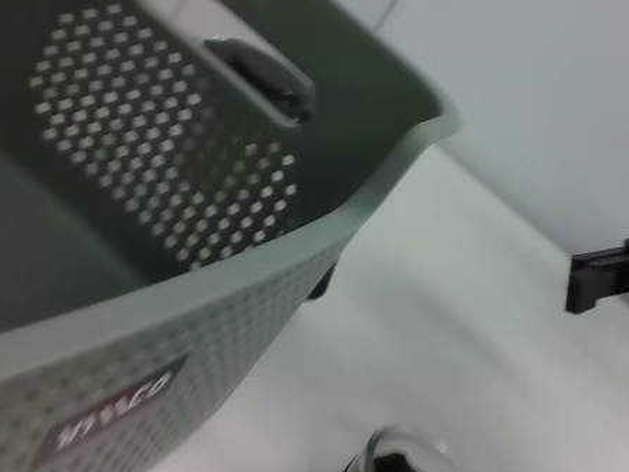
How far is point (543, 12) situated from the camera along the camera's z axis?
2.929ft

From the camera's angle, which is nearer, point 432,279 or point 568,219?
point 432,279

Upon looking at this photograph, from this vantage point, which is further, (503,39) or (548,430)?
(503,39)

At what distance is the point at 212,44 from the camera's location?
1.585ft

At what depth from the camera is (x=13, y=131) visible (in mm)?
486

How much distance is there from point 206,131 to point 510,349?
339 millimetres

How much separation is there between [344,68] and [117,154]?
0.14 m

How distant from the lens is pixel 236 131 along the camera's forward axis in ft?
1.42

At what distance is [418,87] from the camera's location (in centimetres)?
37.6

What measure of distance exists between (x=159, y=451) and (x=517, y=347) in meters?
0.39

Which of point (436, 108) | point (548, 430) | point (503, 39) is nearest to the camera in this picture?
point (436, 108)

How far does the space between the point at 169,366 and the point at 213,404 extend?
0.436ft

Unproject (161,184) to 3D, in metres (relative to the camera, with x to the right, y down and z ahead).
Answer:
(-0.080, -0.027, 0.457)

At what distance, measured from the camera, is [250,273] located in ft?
0.82

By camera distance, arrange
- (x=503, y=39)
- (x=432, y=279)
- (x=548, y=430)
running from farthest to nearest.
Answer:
(x=503, y=39) → (x=432, y=279) → (x=548, y=430)

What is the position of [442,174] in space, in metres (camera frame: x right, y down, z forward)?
(0.134, -0.065, 0.901)

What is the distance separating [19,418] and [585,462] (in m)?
0.48

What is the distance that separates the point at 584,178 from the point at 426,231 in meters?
0.25

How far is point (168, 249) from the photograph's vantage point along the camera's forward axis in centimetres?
46.1

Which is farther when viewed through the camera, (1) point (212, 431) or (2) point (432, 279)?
(2) point (432, 279)

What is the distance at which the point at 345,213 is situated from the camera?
307 millimetres

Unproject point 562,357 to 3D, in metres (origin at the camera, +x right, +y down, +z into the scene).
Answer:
(0.205, 0.100, 0.709)

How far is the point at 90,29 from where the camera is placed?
1.489ft
